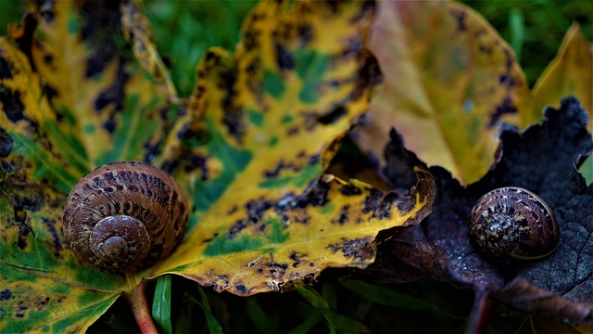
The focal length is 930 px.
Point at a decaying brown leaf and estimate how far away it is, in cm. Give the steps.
Location: (454, 206)
Edges: (363, 275), (591, 189)
Size in pixels = sqrt((591 - 363)^2 + (275 - 189)^2) = 244 px
Physical size: about 6.4 cm
Distance = focal length * physical size / size in pixels = 930 * 6.4 / 244 = 24.4 cm
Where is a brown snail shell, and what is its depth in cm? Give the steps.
Location: (124, 216)
Edges: (64, 231), (186, 202)
Size in pixels = sqrt((186 - 64)^2 + (231 - 202)^2) = 125 px
Physical size: about 3.3 cm
Distance = focal length * physical size / size in pixels = 930 * 3.3 / 125 = 24.6 cm
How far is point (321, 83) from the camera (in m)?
0.288
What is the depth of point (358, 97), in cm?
27.8
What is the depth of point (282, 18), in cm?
29.1
